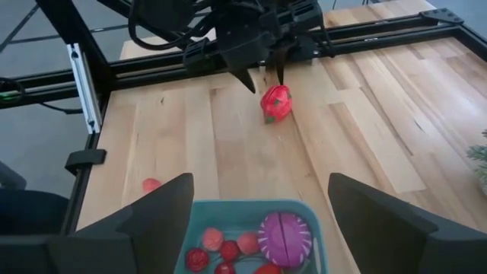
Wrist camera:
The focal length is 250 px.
In order to align with the fruit at (275, 103), should the arm translate left or right? Tell me briefly.
Answer:
From what I can see, right.
Find the distance between the fruit at (275, 103) and the camera. In m, please. Tell me briefly.
Answer:
Maybe 0.385 m.
